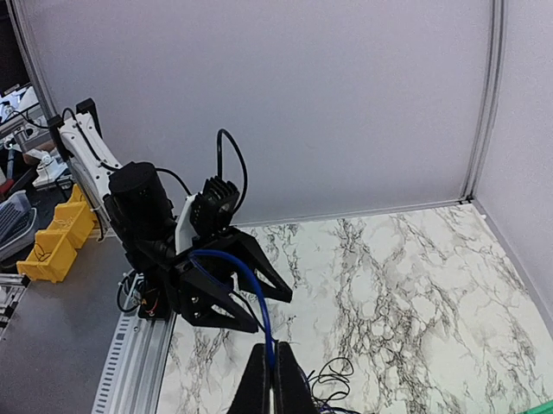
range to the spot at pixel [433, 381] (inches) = 13.9
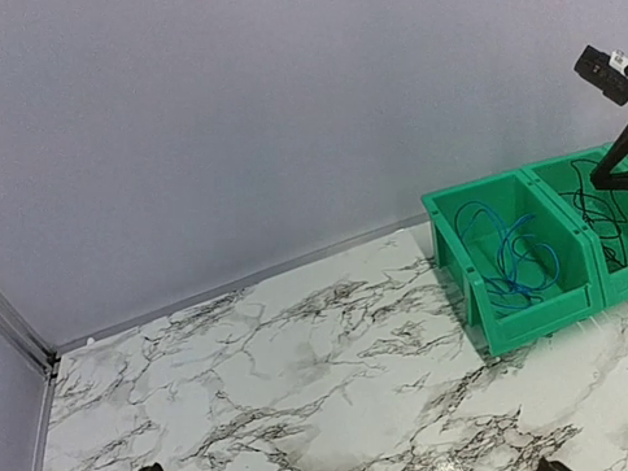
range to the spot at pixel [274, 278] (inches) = 21.2
